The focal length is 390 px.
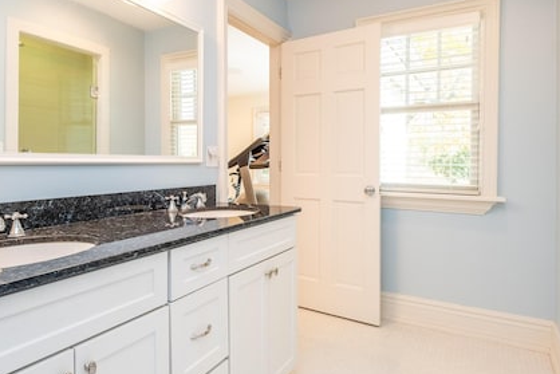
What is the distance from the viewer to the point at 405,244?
2924 millimetres

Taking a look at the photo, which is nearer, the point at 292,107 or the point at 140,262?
the point at 140,262

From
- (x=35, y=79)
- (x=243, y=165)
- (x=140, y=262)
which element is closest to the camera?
(x=140, y=262)

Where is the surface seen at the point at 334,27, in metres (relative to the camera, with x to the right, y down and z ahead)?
(0.42, -1.28, 3.04)

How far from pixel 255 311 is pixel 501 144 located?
6.45 ft

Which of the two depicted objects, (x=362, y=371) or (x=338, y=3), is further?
(x=338, y=3)

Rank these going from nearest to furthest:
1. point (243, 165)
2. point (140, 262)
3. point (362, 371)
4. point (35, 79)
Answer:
point (140, 262)
point (35, 79)
point (362, 371)
point (243, 165)

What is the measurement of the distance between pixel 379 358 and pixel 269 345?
0.89 m

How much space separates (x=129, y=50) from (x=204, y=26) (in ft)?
1.94

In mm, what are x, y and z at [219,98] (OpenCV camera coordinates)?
(-374, -537, 2274)

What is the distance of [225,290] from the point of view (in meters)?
1.48

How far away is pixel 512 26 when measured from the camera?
8.28 feet

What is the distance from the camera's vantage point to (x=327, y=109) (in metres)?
2.91

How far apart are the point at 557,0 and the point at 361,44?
1143 mm

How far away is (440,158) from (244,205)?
4.82 ft

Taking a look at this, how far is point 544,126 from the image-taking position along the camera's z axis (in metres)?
2.49

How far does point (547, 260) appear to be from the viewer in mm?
2549

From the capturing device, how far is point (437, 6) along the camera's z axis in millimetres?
2677

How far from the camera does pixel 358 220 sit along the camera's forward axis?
2.84 meters

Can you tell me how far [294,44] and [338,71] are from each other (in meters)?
0.44

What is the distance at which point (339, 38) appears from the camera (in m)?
2.82

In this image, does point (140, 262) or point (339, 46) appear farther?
point (339, 46)

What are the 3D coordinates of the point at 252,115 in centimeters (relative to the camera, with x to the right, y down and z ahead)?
(-55, -138, 730)
